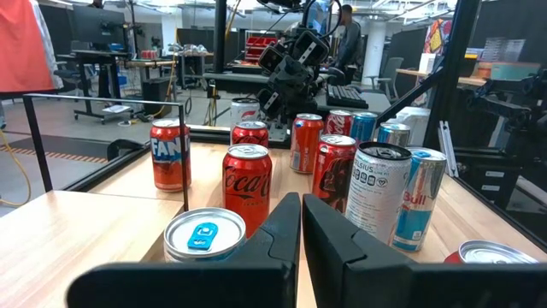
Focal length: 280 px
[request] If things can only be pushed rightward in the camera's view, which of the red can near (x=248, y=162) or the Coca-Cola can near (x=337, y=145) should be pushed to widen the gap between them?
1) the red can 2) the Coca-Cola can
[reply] 2) the Coca-Cola can
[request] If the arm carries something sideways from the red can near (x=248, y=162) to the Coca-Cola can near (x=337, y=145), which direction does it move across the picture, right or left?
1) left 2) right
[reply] 2) right
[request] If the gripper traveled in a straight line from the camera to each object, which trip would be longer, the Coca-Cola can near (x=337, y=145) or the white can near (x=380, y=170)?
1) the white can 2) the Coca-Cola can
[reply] 2) the Coca-Cola can
